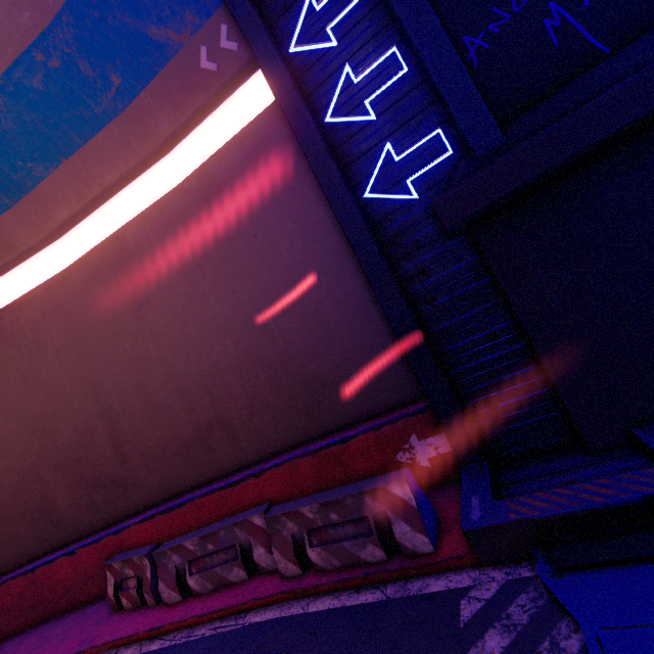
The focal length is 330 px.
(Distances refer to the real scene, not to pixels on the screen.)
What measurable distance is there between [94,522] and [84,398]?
3.13 m

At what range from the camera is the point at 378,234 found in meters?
5.34

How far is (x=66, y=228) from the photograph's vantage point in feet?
26.9

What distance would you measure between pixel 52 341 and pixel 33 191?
3.62 m

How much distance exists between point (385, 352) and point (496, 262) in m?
2.44

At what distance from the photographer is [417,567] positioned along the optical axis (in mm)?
3934

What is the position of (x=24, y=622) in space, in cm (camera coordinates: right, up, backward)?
(-725, -708, -783)

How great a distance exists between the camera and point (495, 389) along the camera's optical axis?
16.1 feet

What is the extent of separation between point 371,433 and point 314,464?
52.1 inches

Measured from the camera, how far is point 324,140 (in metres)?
5.30

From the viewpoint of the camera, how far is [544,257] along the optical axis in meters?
4.20

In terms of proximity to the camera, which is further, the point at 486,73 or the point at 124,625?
the point at 124,625

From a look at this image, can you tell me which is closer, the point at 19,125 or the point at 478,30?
the point at 478,30

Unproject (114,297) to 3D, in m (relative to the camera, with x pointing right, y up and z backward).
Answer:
(-5.16, 0.71, -7.96)

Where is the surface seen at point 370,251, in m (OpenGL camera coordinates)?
(0.69, 1.20, -5.21)

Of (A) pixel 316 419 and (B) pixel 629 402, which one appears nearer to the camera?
(B) pixel 629 402

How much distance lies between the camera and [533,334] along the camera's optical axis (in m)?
4.34

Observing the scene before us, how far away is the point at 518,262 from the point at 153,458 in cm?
859

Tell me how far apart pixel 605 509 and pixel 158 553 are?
268 inches

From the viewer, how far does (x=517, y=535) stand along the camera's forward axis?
346 cm

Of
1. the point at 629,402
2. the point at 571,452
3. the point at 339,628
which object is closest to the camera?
the point at 339,628

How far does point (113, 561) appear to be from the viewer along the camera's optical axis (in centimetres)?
661

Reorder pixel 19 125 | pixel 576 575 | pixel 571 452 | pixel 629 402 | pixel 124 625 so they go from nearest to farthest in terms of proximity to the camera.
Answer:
1. pixel 576 575
2. pixel 629 402
3. pixel 571 452
4. pixel 124 625
5. pixel 19 125
